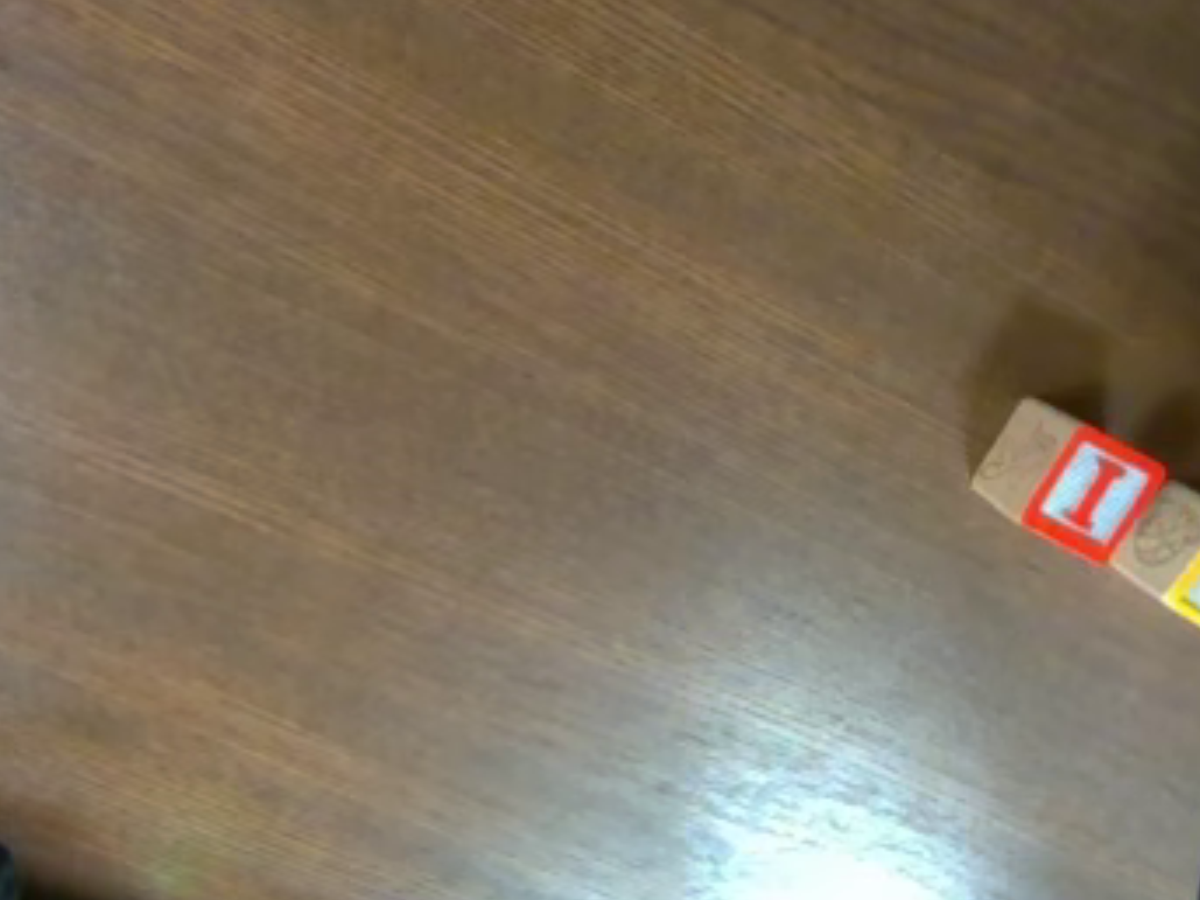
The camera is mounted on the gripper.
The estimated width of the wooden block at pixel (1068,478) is 4 centimeters.
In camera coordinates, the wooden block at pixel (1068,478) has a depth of 29 centimeters.
